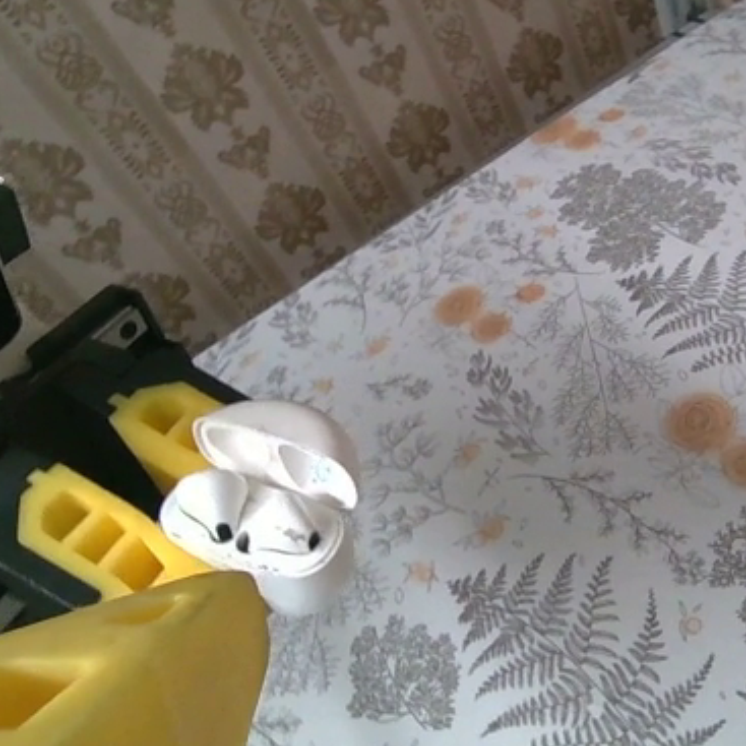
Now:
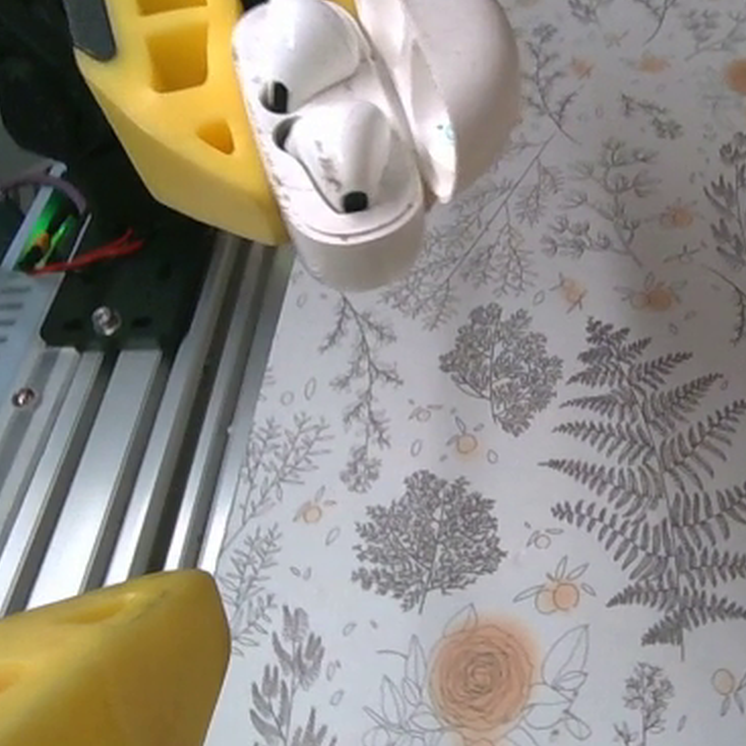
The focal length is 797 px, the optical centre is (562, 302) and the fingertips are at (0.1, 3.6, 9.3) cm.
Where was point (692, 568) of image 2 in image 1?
[649, 727]
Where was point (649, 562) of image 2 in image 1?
out of view
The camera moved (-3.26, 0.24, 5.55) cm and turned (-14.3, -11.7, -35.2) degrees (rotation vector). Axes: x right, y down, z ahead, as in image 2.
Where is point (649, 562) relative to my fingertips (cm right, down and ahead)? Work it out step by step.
In image 1: out of view, so can't triangulate
Estimated depth: about 32.2 cm
Right of the camera = (x - centre x) * depth / focal length = (649 - 562) * 32.2 / 797 = 3.5 cm
Down from the camera = (y - centre y) * depth / focal length = (562 - 302) * 32.2 / 797 = 10.5 cm
From the fingertips = (right, down, depth) - fingertips = (3.5, 10.5, 32.2) - (0.1, 3.6, 9.3) = (3.4, 6.9, 22.9) cm
Between the fingers? no
